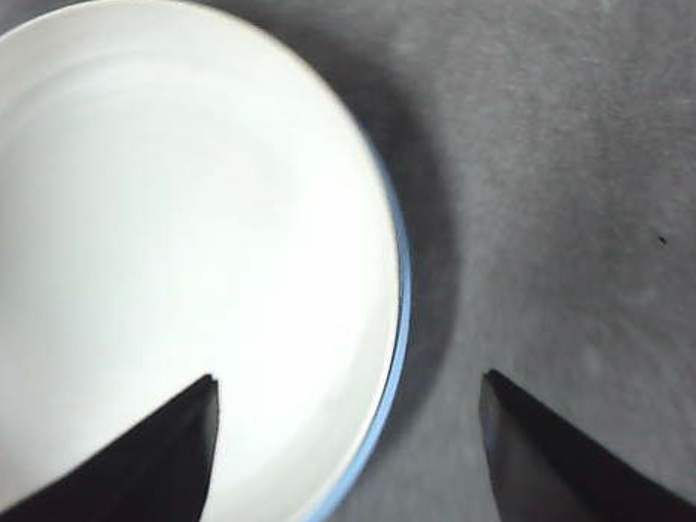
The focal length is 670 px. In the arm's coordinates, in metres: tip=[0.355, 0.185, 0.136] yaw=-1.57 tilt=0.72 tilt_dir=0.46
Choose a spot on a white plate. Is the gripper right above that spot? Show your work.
White plate: pixel (125, 281)
Going straight down, the gripper lands at: (464, 407)
Offset right in the picture ≈ -0.123 m
Offset up in the picture ≈ 0.044 m
Picture right, in the arm's axes = (cos(yaw), sin(yaw)) = (cos(-1.57), sin(-1.57)) = (0.001, -1.000)
Picture up, in the arm's axes = (-sin(yaw), cos(yaw)) = (1.000, 0.001)
Move = offset right * picture right + offset up * picture up = -0.123 * (0.001, -1.000) + 0.044 * (1.000, 0.001) = (0.044, 0.123) m
Target = tip + move = (0.355, 0.185) + (0.044, 0.123) = (0.399, 0.308) m
Distance to move = sqrt(0.044^2 + 0.123^2) = 0.131 m
Lined up (within 0.02 m)? 0.131 >= 0.02, so no
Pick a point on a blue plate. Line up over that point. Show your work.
Blue plate: pixel (396, 312)
Going straight down, the gripper lands at: (464, 407)
Offset right in the picture ≈ -0.013 m
Offset up in the picture ≈ 0.026 m
Picture right, in the arm's axes = (cos(yaw), sin(yaw)) = (cos(-1.57), sin(-1.57)) = (0.001, -1.000)
Picture up, in the arm's axes = (-sin(yaw), cos(yaw)) = (1.000, 0.001)
Move = offset right * picture right + offset up * picture up = -0.013 * (0.001, -1.000) + 0.026 * (1.000, 0.001) = (0.026, 0.013) m
Target = tip + move = (0.355, 0.185) + (0.026, 0.013) = (0.381, 0.198) m
Distance to move = sqrt(0.026^2 + 0.013^2) = 0.029 m
Already lined up (within 0.02 m)? 0.029 >= 0.02, so no
